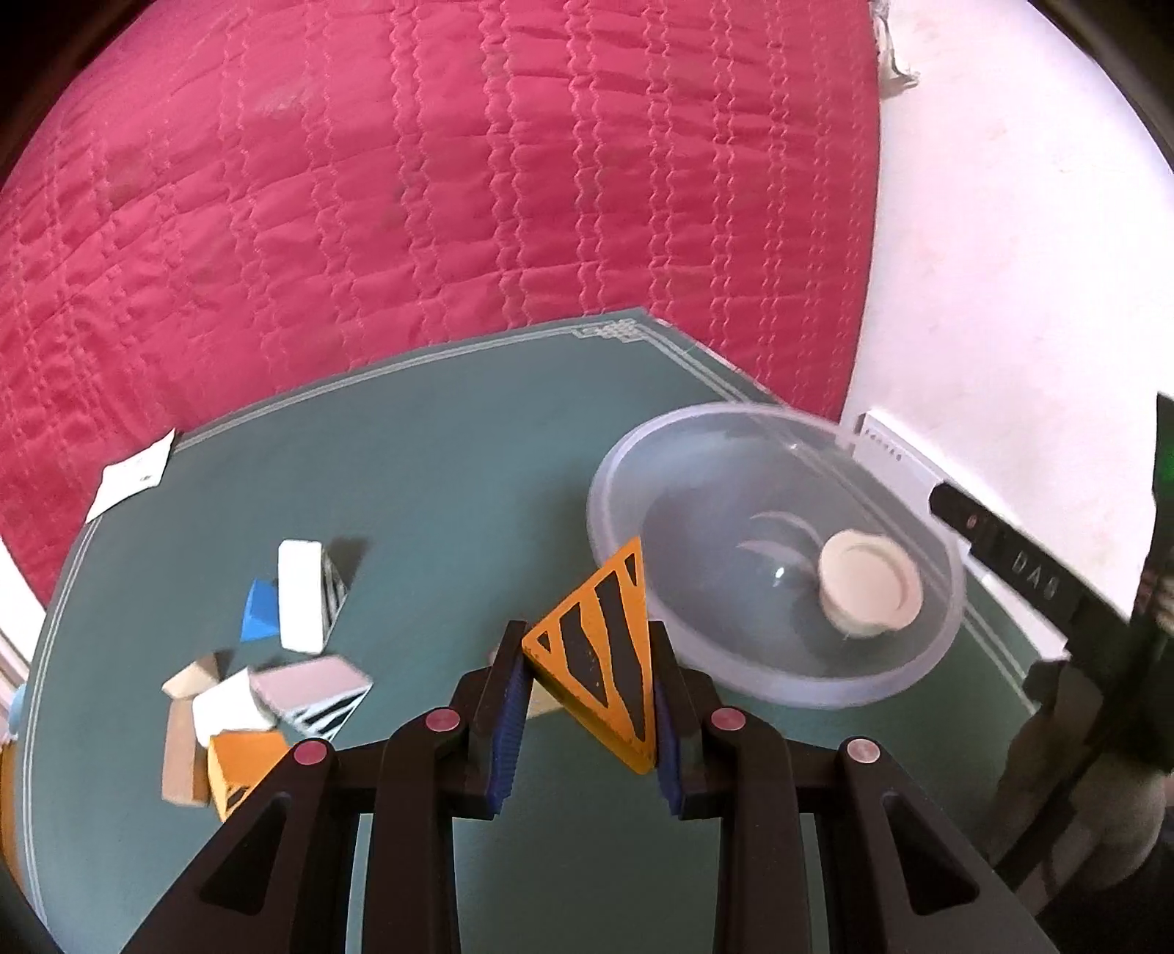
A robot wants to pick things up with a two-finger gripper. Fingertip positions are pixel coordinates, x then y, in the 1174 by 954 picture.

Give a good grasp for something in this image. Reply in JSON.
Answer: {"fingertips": [[275, 602], [343, 613]]}

